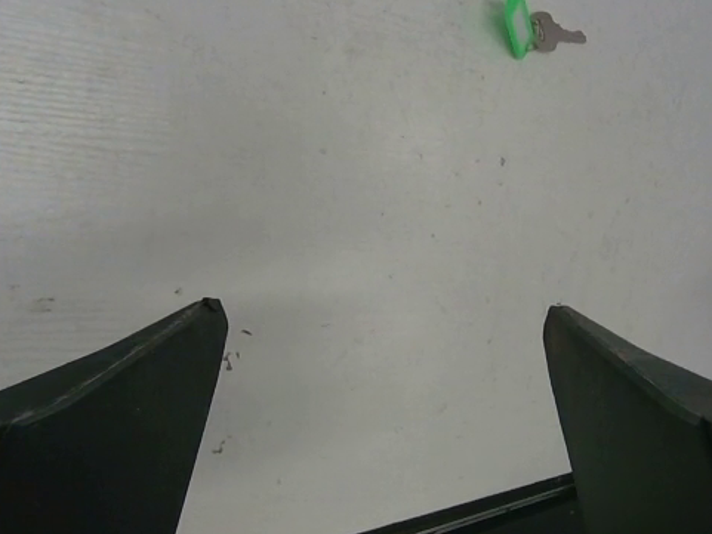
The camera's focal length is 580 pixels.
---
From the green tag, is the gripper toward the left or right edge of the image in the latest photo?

Left

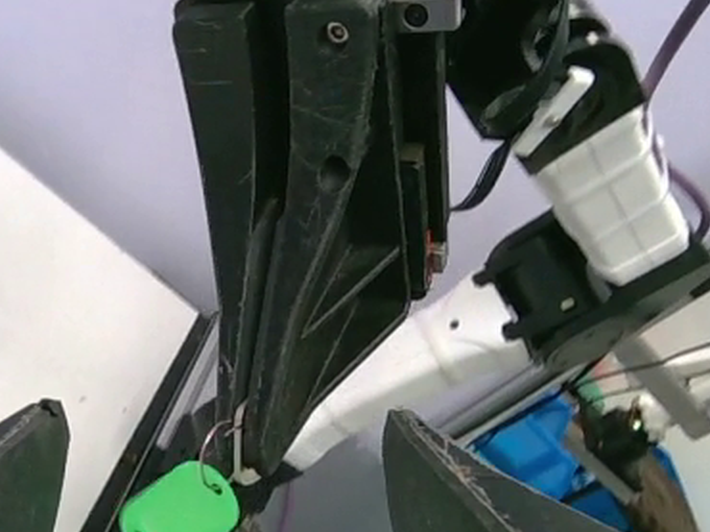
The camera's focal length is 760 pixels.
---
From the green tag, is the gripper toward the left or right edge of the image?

Right

